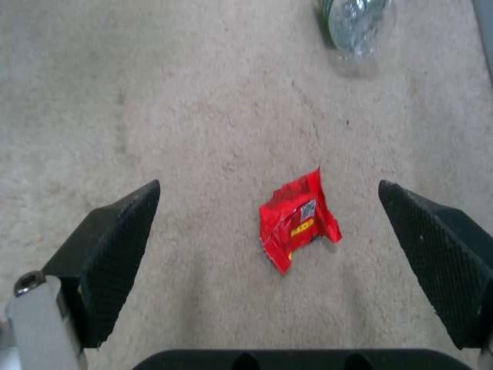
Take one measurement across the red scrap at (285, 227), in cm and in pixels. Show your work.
Physical size ~ 5.7 cm
Edges: (261, 241), (327, 206)
Size in the image = sqrt((327 - 261)**2 + (241 - 206)**2) = 75 px
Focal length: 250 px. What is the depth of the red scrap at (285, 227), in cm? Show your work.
Depth = focal length * physical size / size in the image = 250 * 5.7 / 75 = 19.0 cm
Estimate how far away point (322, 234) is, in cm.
19.6
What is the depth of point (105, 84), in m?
0.207
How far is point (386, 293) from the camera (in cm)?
20.1
